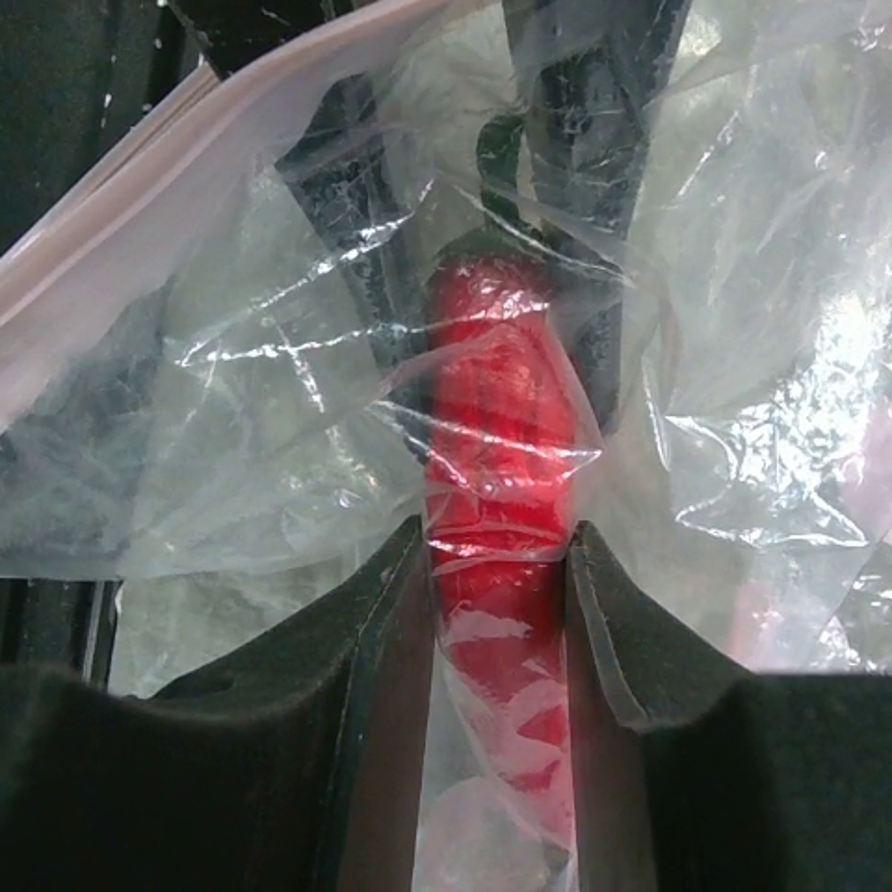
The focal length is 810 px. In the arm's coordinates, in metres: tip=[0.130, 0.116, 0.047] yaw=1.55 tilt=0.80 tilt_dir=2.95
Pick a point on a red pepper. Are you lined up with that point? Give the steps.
Red pepper: at (495, 409)
Where the gripper would land, going straight down: (500, 543)
Error right in the picture: about -0.004 m
Error up in the picture: about 0.026 m
Picture right, in the arm's axes = (cos(yaw), sin(yaw)) = (cos(1.55), sin(1.55)) = (0.021, 1.000)
Picture up, in the arm's axes = (-sin(yaw), cos(yaw)) = (-1.000, 0.021)
Move = error right * picture right + error up * picture up = -0.004 * (0.021, 1.000) + 0.026 * (-1.000, 0.021) = (-0.026, -0.003) m
Target = tip + move = (0.130, 0.116) + (-0.026, -0.003) = (0.104, 0.113) m
Distance to move = sqrt((-0.026)^2 + (-0.003)^2) = 0.026 m
Lined up (within 0.02 m)? 0.026 >= 0.02, so no
